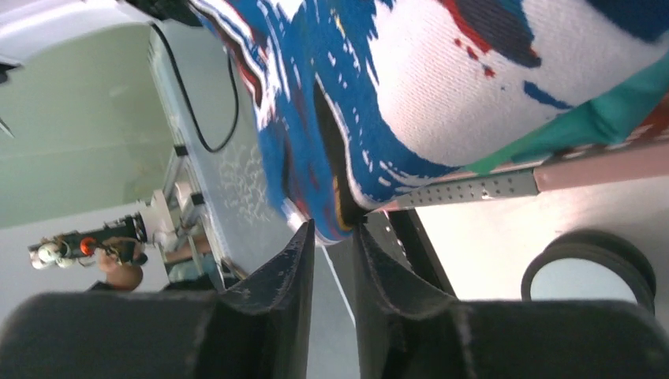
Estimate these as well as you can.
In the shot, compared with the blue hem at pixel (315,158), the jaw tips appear lower.
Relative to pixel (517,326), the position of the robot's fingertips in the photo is higher.
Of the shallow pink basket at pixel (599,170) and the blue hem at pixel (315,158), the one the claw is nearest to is the blue hem.
